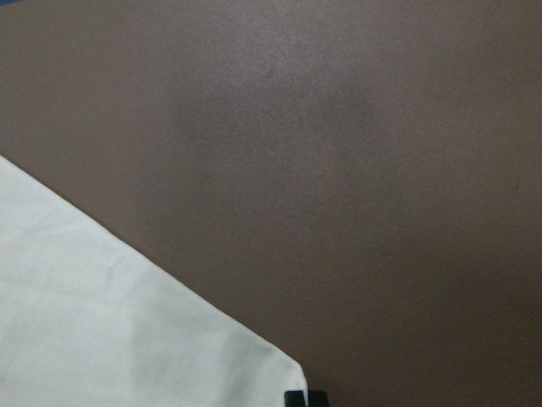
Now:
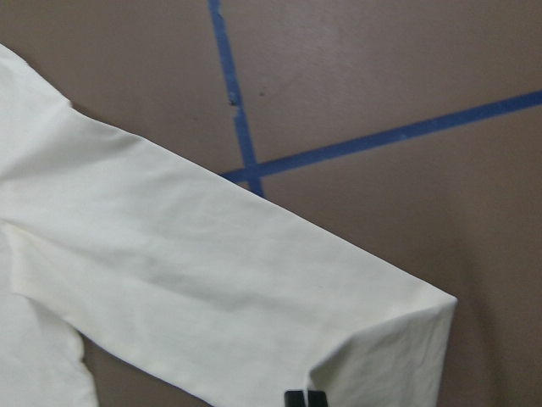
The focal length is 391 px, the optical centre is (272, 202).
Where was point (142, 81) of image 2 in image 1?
out of view
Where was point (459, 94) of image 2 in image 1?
out of view
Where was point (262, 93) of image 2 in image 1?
out of view
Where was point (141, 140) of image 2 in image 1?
out of view
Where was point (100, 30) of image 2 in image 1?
out of view
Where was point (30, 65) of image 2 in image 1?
out of view
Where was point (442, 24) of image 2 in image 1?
out of view
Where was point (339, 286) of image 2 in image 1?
out of view
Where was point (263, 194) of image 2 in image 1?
out of view
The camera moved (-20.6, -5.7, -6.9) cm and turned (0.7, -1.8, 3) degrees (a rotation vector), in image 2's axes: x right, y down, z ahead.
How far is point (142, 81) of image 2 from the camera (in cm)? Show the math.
In image 1: out of view, so can't triangulate
Depth by eye ≈ 31.6 cm
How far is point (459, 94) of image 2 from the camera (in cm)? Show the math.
In image 1: out of view, so can't triangulate
Depth by eye ≈ 27.8 cm
